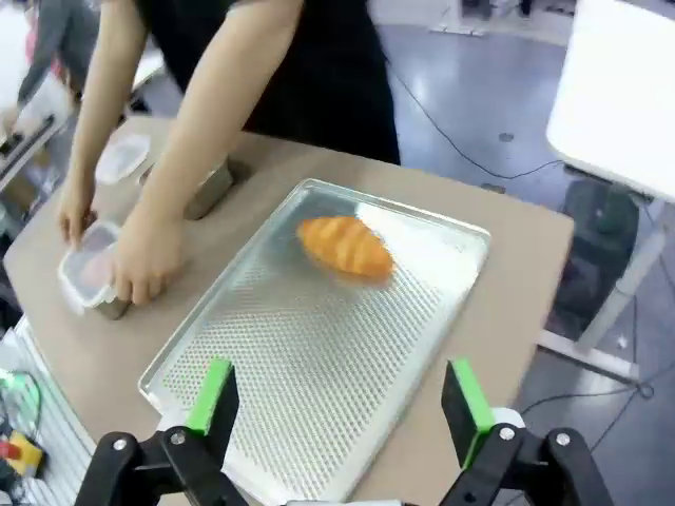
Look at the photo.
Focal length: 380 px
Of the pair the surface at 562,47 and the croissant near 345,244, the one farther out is the surface at 562,47.
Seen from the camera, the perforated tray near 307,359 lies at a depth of 42.8cm.
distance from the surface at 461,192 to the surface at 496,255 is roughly 11.9cm
